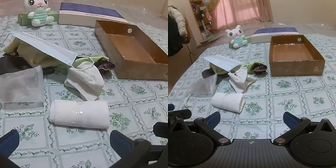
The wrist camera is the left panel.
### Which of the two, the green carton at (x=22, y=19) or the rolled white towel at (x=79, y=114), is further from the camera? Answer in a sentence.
Between the green carton at (x=22, y=19) and the rolled white towel at (x=79, y=114), the more distant from the lens is the green carton.

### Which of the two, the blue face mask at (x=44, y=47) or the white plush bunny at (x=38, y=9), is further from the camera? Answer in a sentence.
Between the blue face mask at (x=44, y=47) and the white plush bunny at (x=38, y=9), the more distant from the lens is the white plush bunny.

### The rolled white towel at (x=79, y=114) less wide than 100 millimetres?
Yes

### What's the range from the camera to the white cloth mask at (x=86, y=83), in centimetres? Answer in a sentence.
From the lens, the white cloth mask at (x=86, y=83) is about 33.7 centimetres away.

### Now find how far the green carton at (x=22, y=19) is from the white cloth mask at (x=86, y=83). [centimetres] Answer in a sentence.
Going straight from the white cloth mask at (x=86, y=83) to the green carton at (x=22, y=19) covers 50.5 centimetres.

